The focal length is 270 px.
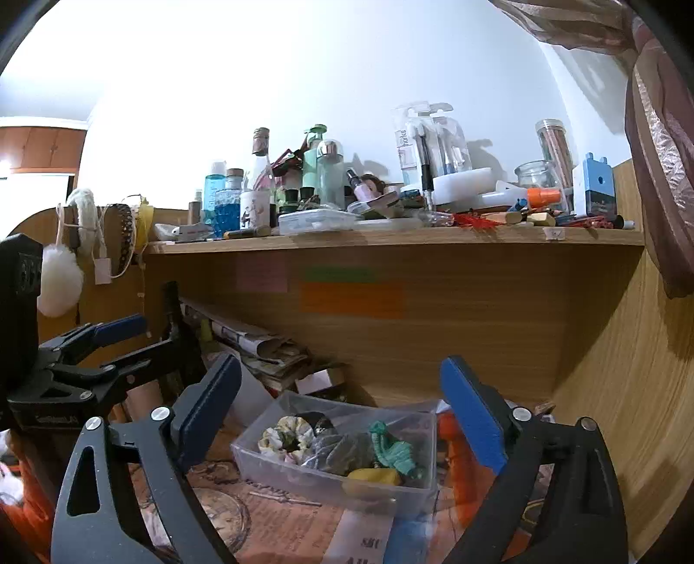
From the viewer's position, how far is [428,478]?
0.801ft

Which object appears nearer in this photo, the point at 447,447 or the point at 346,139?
the point at 447,447

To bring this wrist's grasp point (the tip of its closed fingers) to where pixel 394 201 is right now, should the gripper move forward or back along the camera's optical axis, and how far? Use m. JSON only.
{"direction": "forward", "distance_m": 0.100}

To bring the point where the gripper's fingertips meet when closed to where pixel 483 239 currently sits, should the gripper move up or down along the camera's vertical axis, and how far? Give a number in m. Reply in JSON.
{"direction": "up", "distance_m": 0.079}

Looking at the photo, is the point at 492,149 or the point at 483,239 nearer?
the point at 483,239

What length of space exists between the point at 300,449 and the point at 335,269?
0.33 metres

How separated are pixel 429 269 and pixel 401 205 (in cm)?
22.4

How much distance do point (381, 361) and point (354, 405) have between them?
125 mm

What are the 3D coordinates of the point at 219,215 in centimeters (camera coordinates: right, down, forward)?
(-18.5, -11.0, 36.9)

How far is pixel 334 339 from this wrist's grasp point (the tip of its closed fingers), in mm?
411

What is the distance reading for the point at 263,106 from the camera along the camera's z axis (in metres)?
0.54

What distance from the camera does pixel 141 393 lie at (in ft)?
1.21

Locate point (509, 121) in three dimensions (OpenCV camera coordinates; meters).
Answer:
(0.314, -0.310, 0.355)

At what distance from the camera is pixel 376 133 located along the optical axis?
1.506ft

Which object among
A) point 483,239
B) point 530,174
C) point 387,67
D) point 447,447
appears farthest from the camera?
point 387,67

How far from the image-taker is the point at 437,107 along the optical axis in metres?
0.35

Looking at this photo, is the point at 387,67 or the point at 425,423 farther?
the point at 387,67

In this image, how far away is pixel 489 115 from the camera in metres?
0.37

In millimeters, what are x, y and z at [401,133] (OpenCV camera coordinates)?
(101, -254, 384)

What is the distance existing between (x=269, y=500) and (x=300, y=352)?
0.31m

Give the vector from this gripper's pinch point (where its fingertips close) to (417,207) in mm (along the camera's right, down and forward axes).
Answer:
(73, -115, 119)

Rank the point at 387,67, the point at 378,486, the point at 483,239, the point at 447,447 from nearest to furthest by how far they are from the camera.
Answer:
1. the point at 483,239
2. the point at 378,486
3. the point at 447,447
4. the point at 387,67

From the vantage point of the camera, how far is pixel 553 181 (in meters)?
0.25

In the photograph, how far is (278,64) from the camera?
50.9 centimetres

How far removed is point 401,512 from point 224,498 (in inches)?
9.39

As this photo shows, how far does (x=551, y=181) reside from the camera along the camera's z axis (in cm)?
24.7

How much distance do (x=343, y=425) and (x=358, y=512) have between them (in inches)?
7.32
